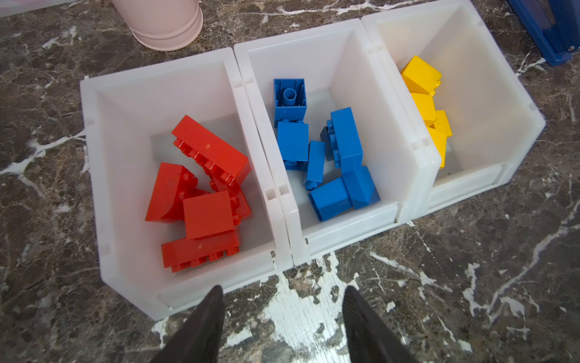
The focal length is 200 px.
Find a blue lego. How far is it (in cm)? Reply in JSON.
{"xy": [329, 198], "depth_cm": 21.0}
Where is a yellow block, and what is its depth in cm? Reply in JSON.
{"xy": [421, 77], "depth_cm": 23.4}
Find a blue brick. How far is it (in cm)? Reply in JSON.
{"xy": [293, 131], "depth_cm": 20.7}
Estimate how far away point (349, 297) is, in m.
0.086
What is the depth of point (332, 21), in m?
0.290
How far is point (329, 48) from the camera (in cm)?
19.8
